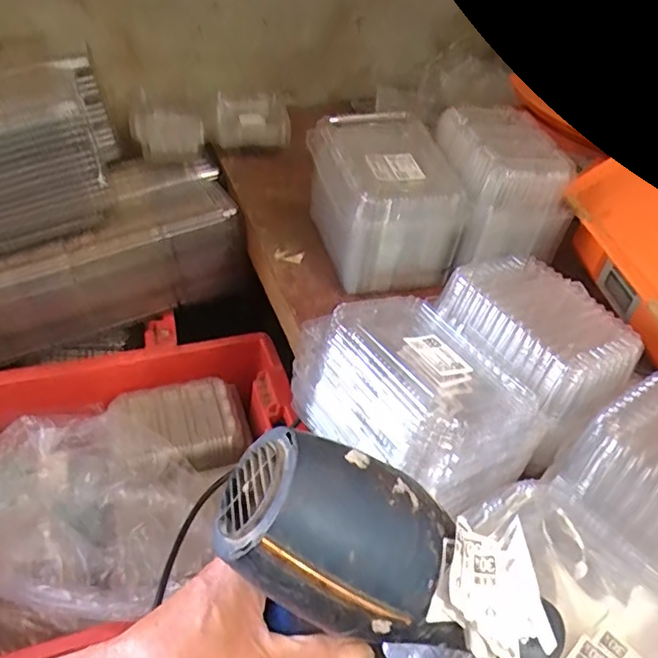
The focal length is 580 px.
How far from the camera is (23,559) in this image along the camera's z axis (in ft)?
2.491

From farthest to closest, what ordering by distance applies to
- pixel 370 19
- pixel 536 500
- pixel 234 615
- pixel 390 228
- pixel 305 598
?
pixel 370 19 > pixel 390 228 > pixel 536 500 > pixel 234 615 > pixel 305 598

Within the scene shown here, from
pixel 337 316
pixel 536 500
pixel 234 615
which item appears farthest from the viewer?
pixel 337 316

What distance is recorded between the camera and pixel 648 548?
0.457m

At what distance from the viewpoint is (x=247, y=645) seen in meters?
0.287

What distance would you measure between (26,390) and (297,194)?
23.47 inches

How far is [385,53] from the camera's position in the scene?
1.413 m

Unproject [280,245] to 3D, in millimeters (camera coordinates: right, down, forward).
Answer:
(-81, -139, 953)

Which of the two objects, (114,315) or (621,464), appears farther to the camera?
(114,315)

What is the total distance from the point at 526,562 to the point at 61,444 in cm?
84.2

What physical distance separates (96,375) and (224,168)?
49.9cm

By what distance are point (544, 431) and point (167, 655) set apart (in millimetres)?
385

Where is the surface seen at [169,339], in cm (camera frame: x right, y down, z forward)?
(-30.7, 2.0, 110.8)

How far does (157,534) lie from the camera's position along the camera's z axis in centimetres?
78.4

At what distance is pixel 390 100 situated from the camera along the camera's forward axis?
1.289 m

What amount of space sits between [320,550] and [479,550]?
96 mm

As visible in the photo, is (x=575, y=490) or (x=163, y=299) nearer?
(x=575, y=490)

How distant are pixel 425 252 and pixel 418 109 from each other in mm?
723

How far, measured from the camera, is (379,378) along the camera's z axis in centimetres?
50.7

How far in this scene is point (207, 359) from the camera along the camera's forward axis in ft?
3.672

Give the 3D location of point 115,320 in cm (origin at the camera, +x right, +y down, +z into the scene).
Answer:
(-43.6, -1.8, 117.6)

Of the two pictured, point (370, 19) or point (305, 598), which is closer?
point (305, 598)

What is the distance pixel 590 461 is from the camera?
494 mm
